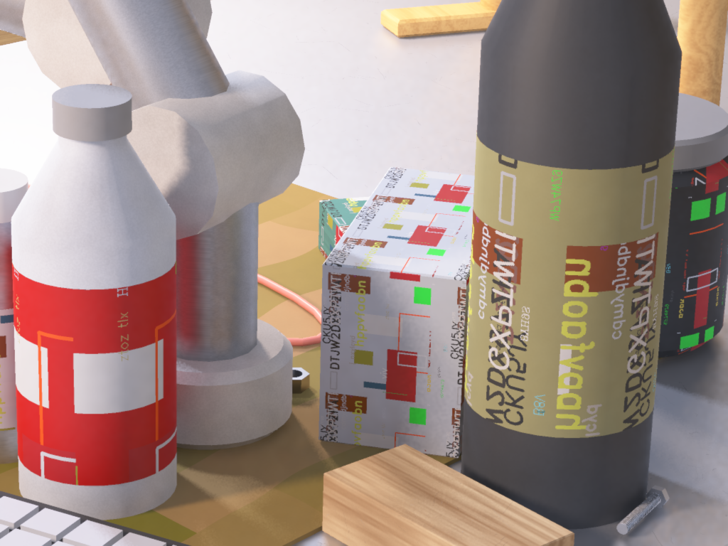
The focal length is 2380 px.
Prompt: Quick one: depth of the bolt seen at (644,508)?
[A] 94 cm [B] 206 cm
Response: [A] 94 cm

Prompt: Camera distance of the spot at pixel (598,311)?
[A] 90 cm [B] 159 cm [C] 279 cm [D] 489 cm
Response: [A] 90 cm

Prompt: Depth of the spot at pixel (689,147) from the viewer?
[A] 347 cm [B] 191 cm [C] 630 cm [D] 105 cm
Response: [D] 105 cm

Prompt: Does the spot at pixel (419,482) sit beyond the 68 cm mark from the camera?
[A] Yes [B] No
Response: [A] Yes

Prompt: distance from camera to the bottle seen at (95,318)?
[A] 52 cm [B] 30 cm [C] 90 cm
Response: [C] 90 cm

Prompt: Along the viewing direction, how far away is the box seen at (399,317)?
[A] 144 cm [B] 97 cm
Response: [B] 97 cm

